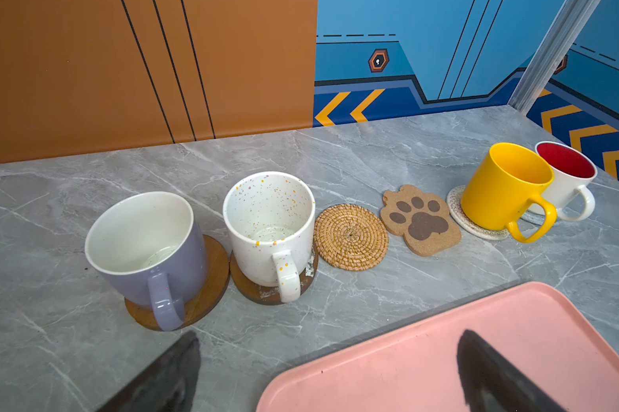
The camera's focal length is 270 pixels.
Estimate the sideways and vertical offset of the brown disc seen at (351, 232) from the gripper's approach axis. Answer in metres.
In the gripper frame, pointing the fingers straight at the brown disc seen at (351, 232) calls for a shift of 0.03 m to the right and 0.12 m down.

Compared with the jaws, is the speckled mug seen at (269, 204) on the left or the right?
Left, judging by the image.

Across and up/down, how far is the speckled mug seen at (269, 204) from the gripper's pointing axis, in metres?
The gripper should go 0.07 m to the left and 0.06 m down.

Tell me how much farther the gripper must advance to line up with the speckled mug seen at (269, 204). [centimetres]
22 cm from the fingertips.

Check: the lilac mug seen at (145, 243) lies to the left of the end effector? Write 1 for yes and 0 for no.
1

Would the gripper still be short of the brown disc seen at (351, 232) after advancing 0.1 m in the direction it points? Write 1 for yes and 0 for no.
1

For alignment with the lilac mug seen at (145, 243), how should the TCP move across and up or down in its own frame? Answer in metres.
The in-plane displacement from the gripper axis to the lilac mug seen at (145, 243) amounts to 0.20 m to the left and 0.09 m down.

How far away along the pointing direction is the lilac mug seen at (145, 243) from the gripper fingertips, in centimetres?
18 cm along the approach axis.

